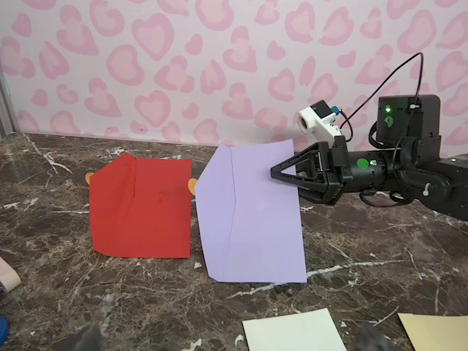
Question: How far does the camera sit from the lilac envelope near (248, 206), in centimetres? Digits only.
Answer: 41.2

Question: Does a 30 cm opening suffice to grasp the lilac envelope near (248, 206) across its width?
Answer: yep

Question: What's the z-distance of the red envelope near (138, 195) from the camera, in centimetres? Digits only.
Answer: 46.4

